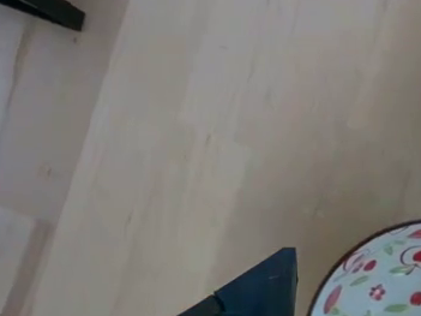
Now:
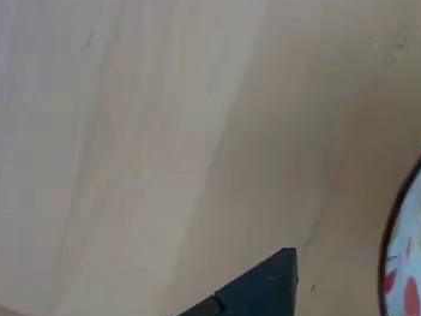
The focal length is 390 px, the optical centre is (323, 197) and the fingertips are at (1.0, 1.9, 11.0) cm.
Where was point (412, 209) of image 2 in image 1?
[324, 315]
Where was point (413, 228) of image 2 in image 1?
out of view
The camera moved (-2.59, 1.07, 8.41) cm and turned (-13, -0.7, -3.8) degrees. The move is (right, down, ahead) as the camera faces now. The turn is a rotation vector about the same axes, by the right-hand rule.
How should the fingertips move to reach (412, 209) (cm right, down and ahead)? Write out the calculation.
In image 1: (324, 315)
Lens distortion: small
With the camera's turn undone = (324, 315) rotated by (13, 0.7, 3.8) degrees = (324, 223)
Shift in x = 324 - 412 = -88 px
Pixels from centre = 324 - 323 = 1 px
Depth = (focal length × move right - pixels from centre × move ahead) / shift = (390 × (-2.59) - 1 × 8.41) / (-88) = (-1010.1 - 8.41) / (-88) = -1018.51 / (-88) = 11.6 cm
Right of the camera = (x - centre x) × depth / focal length = (412 - 323) × 11.6 / 390 = 2.6 cm
Down from the camera = (y - centre y) × depth / focal length = (209 - 197) × 11.6 / 390 = 0.4 cm
Offset = (right, down, depth) - fingertips = (2.6, 0.4, 11.6) - (1.0, 1.9, 11.0) = (1.6, -1.5, 0.6) cm
If I closed now, would that point be between the fingertips? maybe
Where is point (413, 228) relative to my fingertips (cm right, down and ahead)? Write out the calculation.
In image 1: out of view, so can't triangulate
Estimated depth ≈ 12.9 cm
Right of the camera = (x - centre x) × depth / focal length = (413 - 323) × 12.9 / 390 = 3.0 cm
Down from the camera = (y - centre y) × depth / focal length = (228 - 197) × 12.9 / 390 = 1.0 cm
Offset = (right, down, depth) - fingertips = (3.0, 1.0, 12.9) - (1.0, 1.9, 11.0) = (2.0, -0.9, 1.9) cm
If I closed now, would that point be between the fingertips? no
